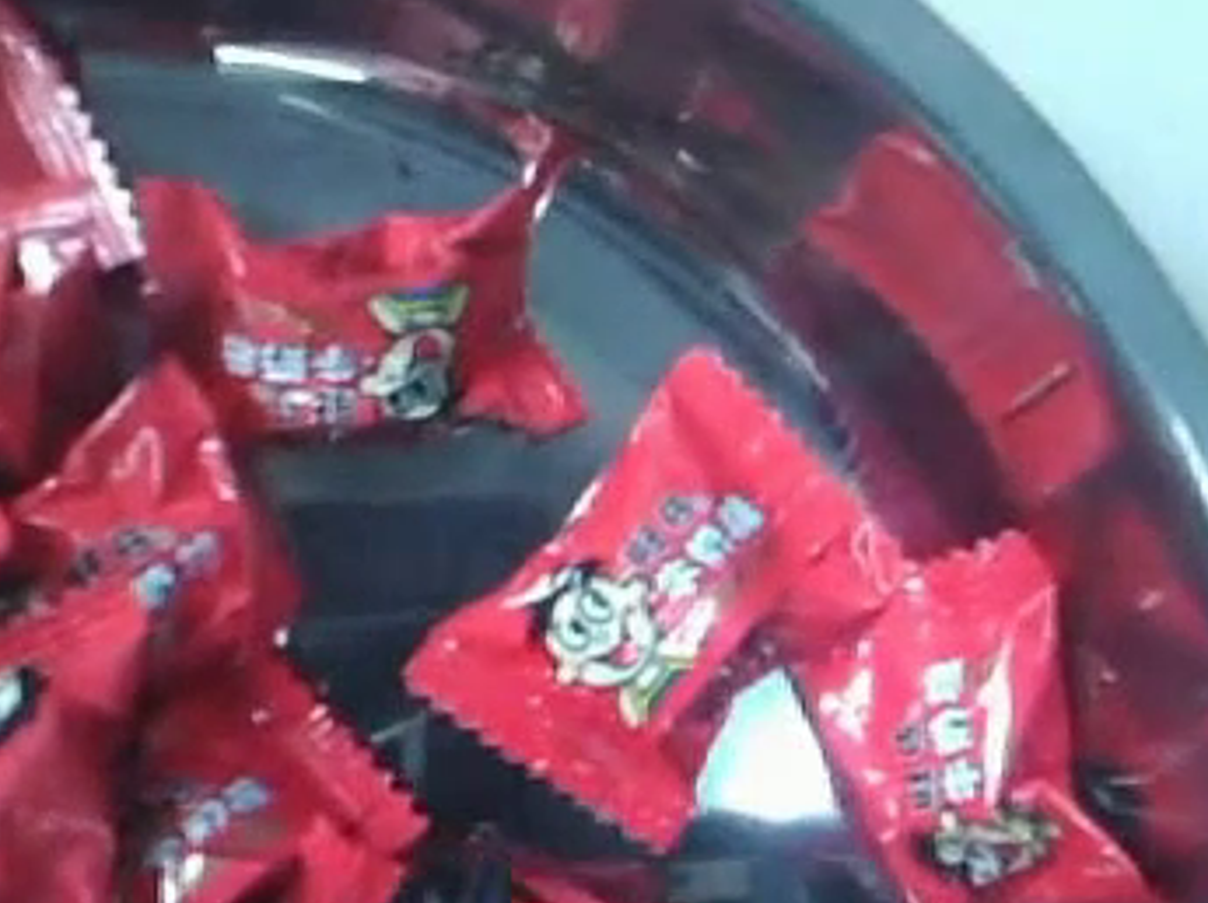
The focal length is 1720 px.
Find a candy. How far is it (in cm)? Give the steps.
Location: (716, 530)
Edge pixels: (527, 765), (811, 456)
Size in the image = √((811 − 527)² + (765 − 456)²) = 420 px
True size ≈ 4.4 cm
Distance from the camera = focal length × true size ÷ size in the image = 1720 × 4.4 ÷ 420 = 18.0 cm
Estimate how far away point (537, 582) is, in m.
0.17
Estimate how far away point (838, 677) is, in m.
0.18
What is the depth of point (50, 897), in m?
0.15
